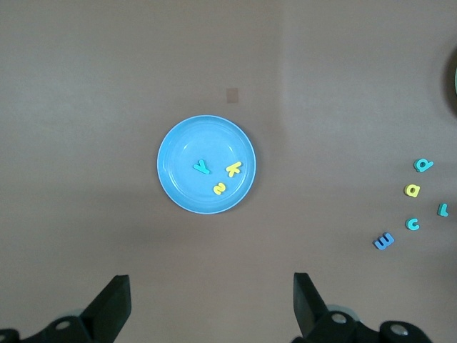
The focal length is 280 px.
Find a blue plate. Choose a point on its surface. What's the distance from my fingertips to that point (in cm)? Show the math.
Where the fingertips would meet: pixel (213, 279), depth ≈ 16.4 cm
Blue plate: pixel (197, 151), depth ≈ 56.7 cm
Forward = object depth - fingertip depth = 56.7 - 16.4 = 40.3 cm
Right of the fingertips ≈ -5.8 cm
Down from the fingertips ≈ -10.9 cm
Total distance = sqrt(forward^2 + right^2 + down^2) = sqrt(40.3^2 + (-5.8)^2 + (-10.9)^2) = 42.1 cm
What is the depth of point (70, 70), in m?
0.563
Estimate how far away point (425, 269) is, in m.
0.590
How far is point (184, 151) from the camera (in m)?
0.567
